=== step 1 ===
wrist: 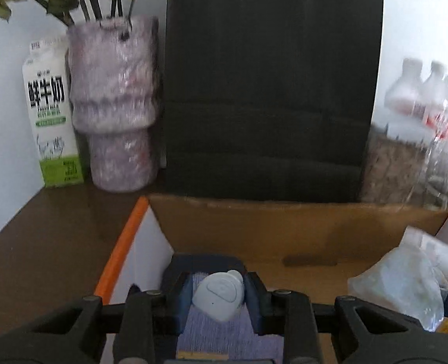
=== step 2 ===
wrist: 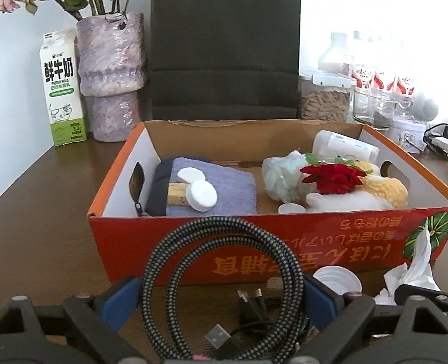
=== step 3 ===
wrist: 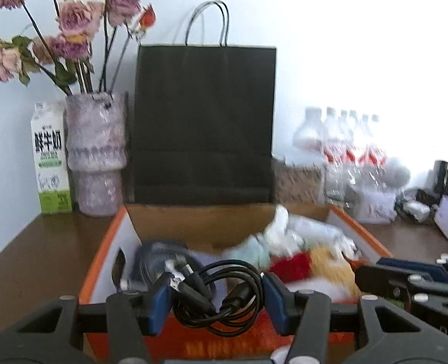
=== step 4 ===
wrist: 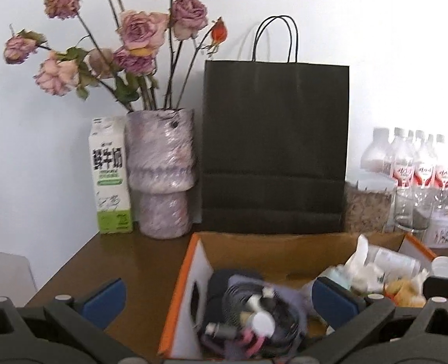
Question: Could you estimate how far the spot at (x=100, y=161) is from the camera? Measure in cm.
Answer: ~53.1 centimetres

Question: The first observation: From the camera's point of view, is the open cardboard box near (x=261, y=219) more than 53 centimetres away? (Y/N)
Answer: N

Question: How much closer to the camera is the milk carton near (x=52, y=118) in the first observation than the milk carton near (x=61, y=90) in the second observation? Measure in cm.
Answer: 11.1 centimetres

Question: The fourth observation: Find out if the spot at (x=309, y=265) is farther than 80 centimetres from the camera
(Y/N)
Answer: N

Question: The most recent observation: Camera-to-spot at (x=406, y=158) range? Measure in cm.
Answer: ~54.1 centimetres

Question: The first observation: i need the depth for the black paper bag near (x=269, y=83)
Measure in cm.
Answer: ~32.7 centimetres

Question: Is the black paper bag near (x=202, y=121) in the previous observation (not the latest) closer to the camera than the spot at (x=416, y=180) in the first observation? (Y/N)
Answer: N

